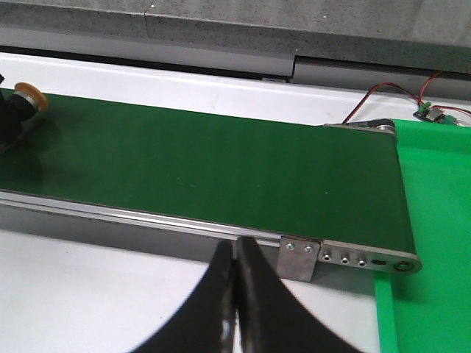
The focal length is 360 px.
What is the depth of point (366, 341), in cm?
31.5
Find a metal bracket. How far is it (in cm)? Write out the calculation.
Location: (298, 253)
Edges: (278, 256), (315, 262)
Apparent size = sqrt((315 - 278)**2 + (262 - 256)**2) = 37 px
True size ~ 3.3 cm
Depth = focal length * true size / apparent size = 360 * 3.3 / 37 = 32.1 cm
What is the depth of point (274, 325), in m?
0.068
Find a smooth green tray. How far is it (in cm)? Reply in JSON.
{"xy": [429, 301], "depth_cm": 33.6}
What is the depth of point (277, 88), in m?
0.568
